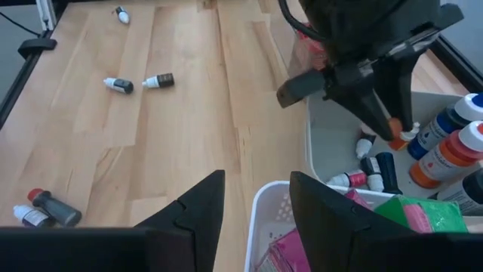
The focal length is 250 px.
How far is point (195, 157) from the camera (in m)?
0.323
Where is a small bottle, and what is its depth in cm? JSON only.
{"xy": [456, 153], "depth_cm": 24.1}
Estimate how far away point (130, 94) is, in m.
0.387
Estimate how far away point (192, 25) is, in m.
0.498
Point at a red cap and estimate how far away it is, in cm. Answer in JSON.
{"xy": [38, 190], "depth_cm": 28.3}
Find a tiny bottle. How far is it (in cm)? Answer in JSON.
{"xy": [408, 138], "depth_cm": 30.3}
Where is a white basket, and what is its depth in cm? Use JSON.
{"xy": [272, 223], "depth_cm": 26.2}
